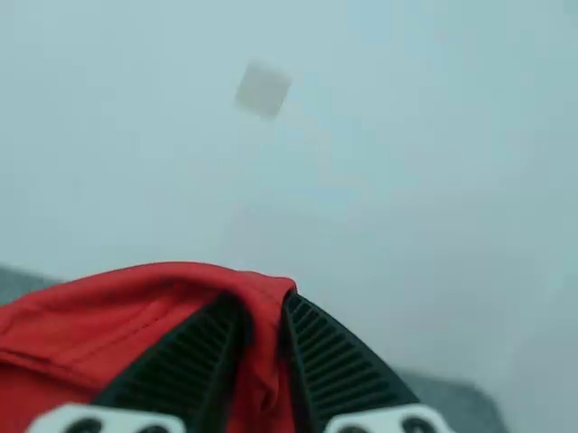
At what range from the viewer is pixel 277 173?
0.561 meters

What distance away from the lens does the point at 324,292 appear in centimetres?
64.6

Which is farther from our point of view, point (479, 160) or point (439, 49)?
point (479, 160)

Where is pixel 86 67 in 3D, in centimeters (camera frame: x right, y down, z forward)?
(-25.0, -17.7, 48.3)

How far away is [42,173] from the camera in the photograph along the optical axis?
53.4 centimetres

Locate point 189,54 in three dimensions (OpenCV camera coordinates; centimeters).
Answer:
(-13.0, -19.5, 49.0)

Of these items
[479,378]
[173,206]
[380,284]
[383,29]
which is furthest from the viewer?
[479,378]

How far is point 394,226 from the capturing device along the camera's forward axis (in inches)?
24.31

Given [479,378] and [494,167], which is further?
[479,378]

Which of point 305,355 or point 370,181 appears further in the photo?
point 370,181

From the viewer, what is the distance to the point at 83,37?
47.0cm

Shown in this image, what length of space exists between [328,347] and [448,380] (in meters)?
0.788

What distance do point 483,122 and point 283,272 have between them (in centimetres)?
35.9

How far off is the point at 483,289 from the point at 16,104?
0.737m

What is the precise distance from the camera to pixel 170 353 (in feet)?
0.311

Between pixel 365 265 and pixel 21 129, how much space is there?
0.504m

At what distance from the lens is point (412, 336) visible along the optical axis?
2.358ft

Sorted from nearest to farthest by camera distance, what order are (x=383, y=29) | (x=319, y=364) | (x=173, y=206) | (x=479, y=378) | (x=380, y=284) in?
(x=319, y=364) → (x=383, y=29) → (x=173, y=206) → (x=380, y=284) → (x=479, y=378)

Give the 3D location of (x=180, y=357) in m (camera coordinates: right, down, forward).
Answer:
(-0.027, 0.033, 0.095)

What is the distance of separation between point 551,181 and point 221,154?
19.26 inches

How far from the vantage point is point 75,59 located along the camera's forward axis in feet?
1.568

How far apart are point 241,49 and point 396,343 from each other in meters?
0.539

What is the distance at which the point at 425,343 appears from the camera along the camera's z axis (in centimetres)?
73.2
